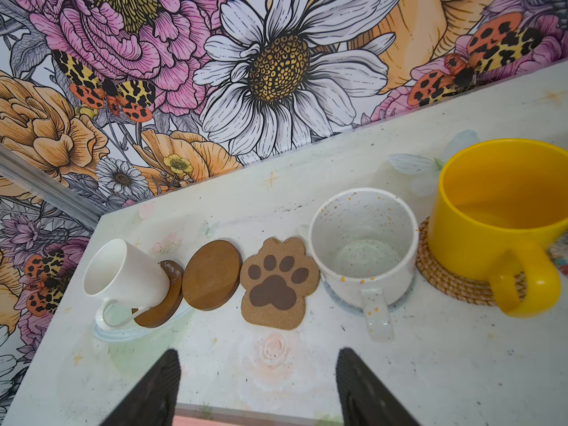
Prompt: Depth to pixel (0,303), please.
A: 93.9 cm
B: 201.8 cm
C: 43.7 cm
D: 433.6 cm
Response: C

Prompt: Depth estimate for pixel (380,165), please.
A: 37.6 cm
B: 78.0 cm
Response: A

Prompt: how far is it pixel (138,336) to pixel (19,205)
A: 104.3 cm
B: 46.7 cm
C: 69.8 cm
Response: B

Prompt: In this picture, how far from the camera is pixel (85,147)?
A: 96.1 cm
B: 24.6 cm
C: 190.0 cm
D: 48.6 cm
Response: D

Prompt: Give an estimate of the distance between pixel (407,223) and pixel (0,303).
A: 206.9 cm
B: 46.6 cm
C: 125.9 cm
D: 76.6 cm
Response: D

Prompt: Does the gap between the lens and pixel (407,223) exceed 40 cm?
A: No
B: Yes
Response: A

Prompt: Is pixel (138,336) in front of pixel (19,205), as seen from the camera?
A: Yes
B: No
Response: A

